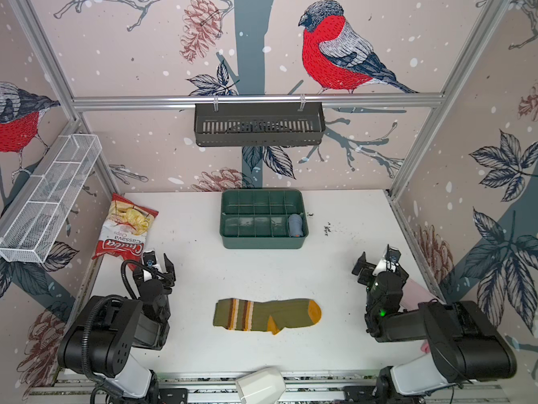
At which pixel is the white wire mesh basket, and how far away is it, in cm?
(78, 152), 93.4 cm
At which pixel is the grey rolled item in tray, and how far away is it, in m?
(295, 222), 1.044 m
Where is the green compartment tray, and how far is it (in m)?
(251, 218), 1.108 m
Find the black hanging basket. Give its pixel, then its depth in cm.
(217, 124), 95.3 cm
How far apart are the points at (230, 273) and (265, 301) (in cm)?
15.2
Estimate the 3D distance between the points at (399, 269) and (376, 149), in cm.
49.0
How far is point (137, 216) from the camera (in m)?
1.074
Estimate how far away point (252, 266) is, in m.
1.001
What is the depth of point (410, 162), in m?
1.126
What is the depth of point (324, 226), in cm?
112.2
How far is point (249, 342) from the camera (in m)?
0.850
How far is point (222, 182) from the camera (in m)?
1.235
